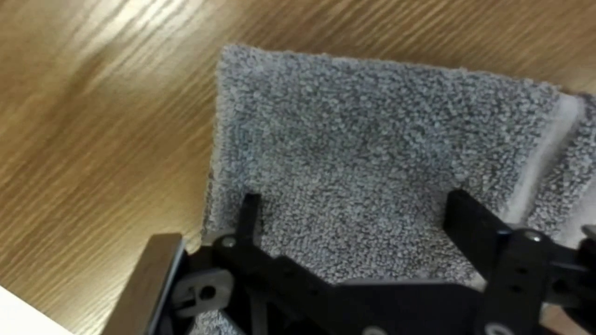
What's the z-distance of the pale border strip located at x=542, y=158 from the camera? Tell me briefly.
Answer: Roughly 15.2 centimeters from the viewpoint.
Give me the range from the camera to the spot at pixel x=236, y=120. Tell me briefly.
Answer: 15.1 centimeters, roughly.
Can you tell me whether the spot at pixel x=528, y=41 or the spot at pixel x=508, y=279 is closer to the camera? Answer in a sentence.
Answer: It looks like the spot at pixel x=508, y=279 is nearer.
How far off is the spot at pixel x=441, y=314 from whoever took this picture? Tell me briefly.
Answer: Depth: 8.4 centimeters.
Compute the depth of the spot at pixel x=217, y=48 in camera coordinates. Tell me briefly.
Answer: 14.5 centimeters from the camera.
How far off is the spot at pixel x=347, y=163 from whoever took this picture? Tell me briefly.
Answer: Somewhere near 15.6 centimeters.
